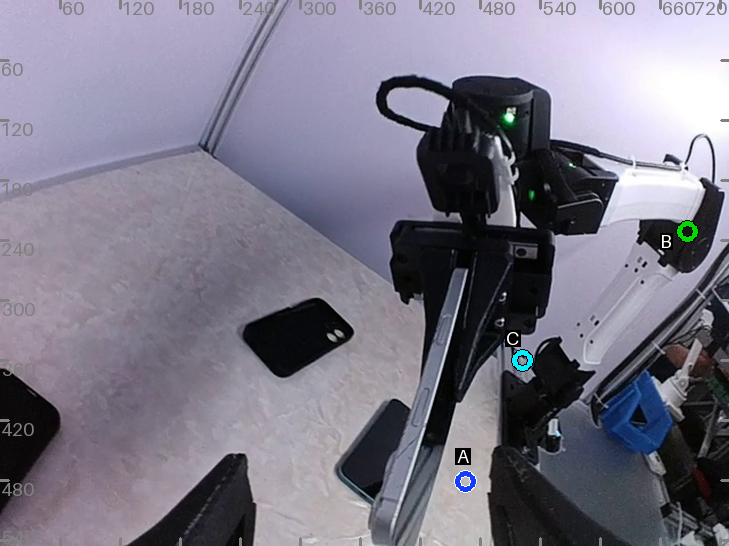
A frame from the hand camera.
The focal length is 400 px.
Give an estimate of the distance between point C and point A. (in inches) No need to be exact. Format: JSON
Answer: {"value_in": 16}
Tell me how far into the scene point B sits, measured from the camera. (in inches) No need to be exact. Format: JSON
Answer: {"value_in": 15}
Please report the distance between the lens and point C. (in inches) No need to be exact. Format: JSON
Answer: {"value_in": 31}
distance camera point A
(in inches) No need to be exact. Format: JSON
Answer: {"value_in": 17}
